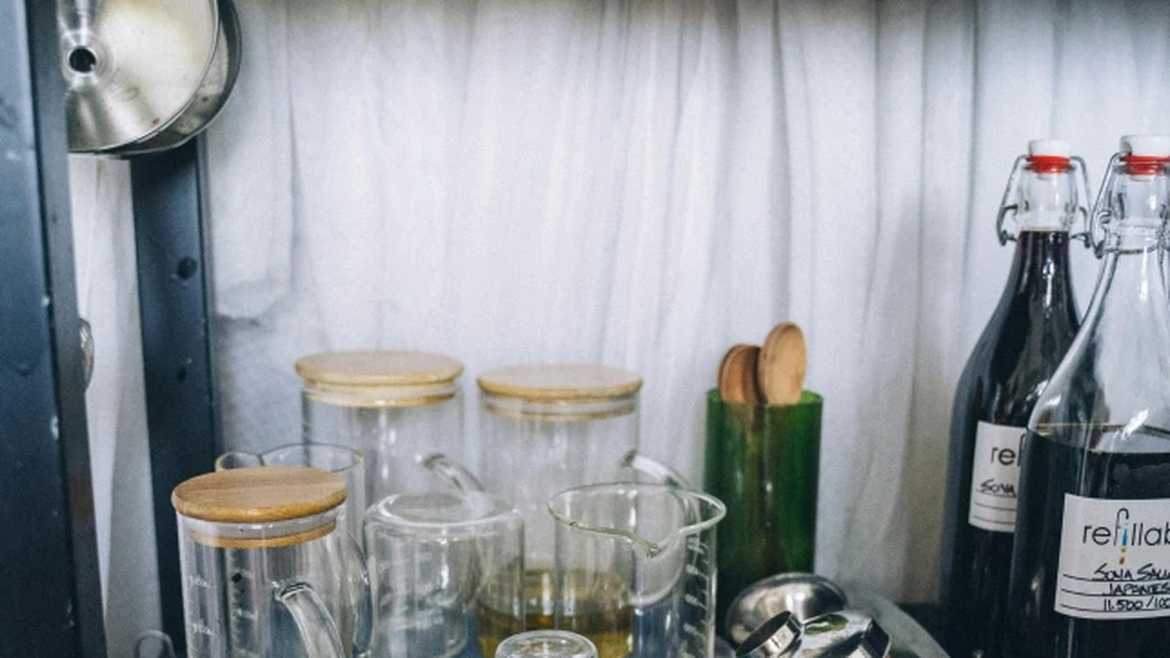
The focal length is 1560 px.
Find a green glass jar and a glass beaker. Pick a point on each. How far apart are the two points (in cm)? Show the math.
Green glass jar: at (762, 488), depth ≈ 87.9 cm
Glass beaker: at (271, 628), depth ≈ 76.2 cm
Difference across the image ≈ 25.9 cm
Depth difference = 87.9 - 76.2 = 11.7 cm
Distance = √(difference across the image² + depth difference²) = √(25.9² + 11.7²) = 28.4 cm
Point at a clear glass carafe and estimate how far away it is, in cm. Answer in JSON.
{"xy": [1110, 502], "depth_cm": 71.5}
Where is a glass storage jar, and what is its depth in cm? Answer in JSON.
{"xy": [553, 451], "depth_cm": 90.0}
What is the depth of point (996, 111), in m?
0.95
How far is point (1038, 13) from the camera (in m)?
0.94
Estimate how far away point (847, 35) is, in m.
0.93
